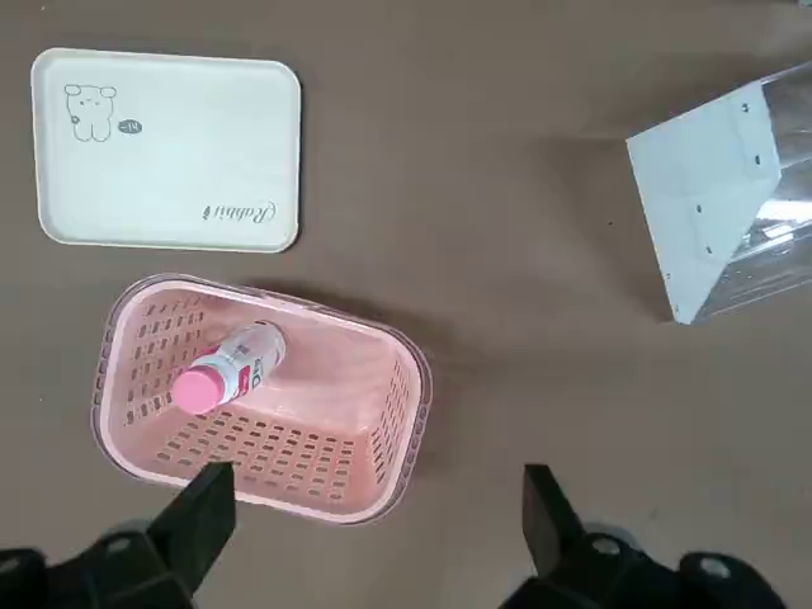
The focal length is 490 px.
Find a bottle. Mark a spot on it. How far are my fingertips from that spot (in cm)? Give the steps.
Where the fingertips would meet: pixel (382, 471), depth ≈ 15.6 cm
Bottle: pixel (230, 369), depth ≈ 43.8 cm
Ahead = object depth - fingertip depth = 43.8 - 15.6 = 28.2 cm
Right of the fingertips ≈ -15.0 cm
Down from the fingertips ≈ 0.1 cm
Distance = √(ahead² + right² + down²) = √(28.2² + (-15.0)² + 0.1²) = 31.9 cm
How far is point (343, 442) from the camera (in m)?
0.604
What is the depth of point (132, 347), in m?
0.459
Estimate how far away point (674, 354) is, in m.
0.631
